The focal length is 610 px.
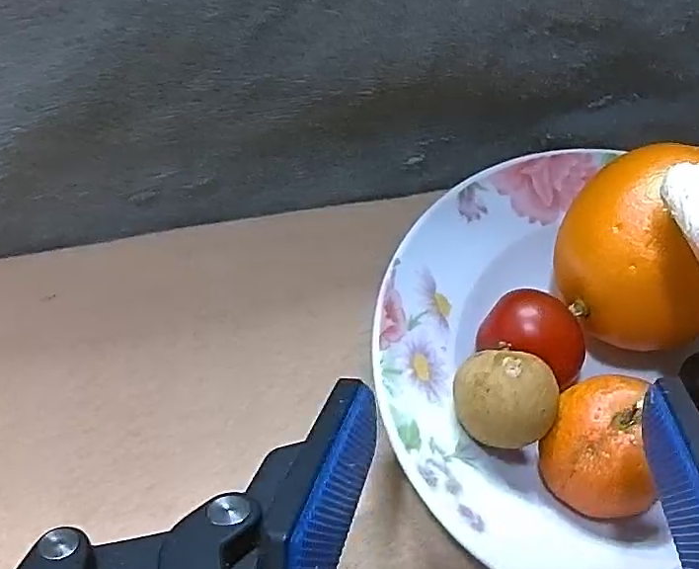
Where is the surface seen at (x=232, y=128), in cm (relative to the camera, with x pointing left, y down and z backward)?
(4.3, -5.3, -20.8)

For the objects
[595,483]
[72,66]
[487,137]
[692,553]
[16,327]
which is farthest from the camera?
[487,137]

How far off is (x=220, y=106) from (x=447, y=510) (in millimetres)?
146

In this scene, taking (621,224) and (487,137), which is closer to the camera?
(621,224)

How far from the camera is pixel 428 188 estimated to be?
249 millimetres

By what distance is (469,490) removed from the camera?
146 millimetres

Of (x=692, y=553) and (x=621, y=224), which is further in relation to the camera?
(x=621, y=224)

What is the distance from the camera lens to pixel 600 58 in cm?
20.8

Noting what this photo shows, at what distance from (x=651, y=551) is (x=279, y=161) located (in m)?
0.180

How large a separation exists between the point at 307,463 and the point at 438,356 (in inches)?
3.36

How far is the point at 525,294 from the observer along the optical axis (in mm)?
175

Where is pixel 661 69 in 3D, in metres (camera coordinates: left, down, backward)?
(-0.128, -0.091, -0.218)

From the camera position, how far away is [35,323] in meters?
0.209

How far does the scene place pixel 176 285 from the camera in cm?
22.0

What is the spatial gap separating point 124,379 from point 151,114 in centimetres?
8.8

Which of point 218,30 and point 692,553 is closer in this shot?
point 692,553

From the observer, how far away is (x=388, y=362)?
0.165m

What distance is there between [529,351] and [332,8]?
0.399ft

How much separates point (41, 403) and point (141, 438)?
1.63 inches

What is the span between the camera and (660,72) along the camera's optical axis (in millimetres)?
219

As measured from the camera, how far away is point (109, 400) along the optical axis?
19.0 cm

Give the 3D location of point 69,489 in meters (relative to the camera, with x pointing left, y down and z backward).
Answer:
(0.092, 0.064, -0.170)

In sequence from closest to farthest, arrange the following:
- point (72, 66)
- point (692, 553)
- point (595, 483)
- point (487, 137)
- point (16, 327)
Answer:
point (692, 553)
point (595, 483)
point (72, 66)
point (16, 327)
point (487, 137)
